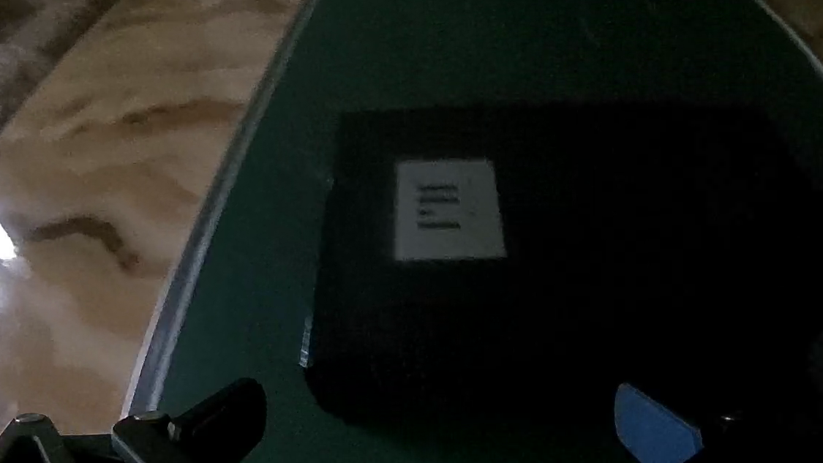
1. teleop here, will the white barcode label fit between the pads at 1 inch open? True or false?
false
